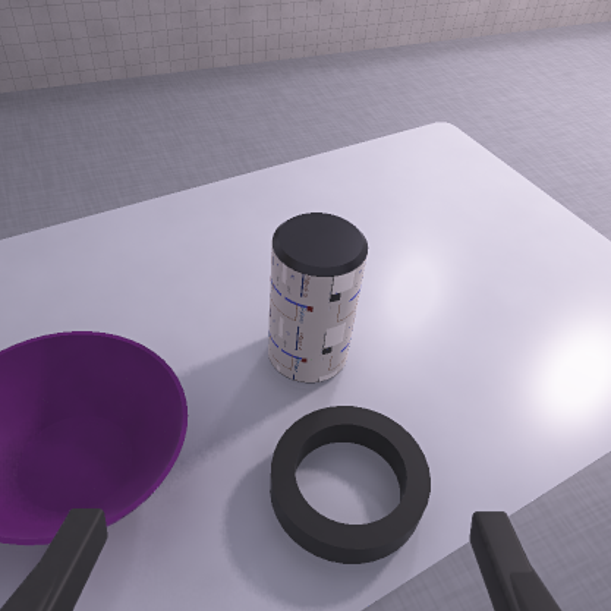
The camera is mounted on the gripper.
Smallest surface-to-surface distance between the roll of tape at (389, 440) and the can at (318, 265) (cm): 3.8 cm
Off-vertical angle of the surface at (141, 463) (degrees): 47°
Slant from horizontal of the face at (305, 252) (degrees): 0°
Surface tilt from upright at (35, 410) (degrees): 47°
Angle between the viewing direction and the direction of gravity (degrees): 45°
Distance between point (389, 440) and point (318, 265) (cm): 13.3 cm
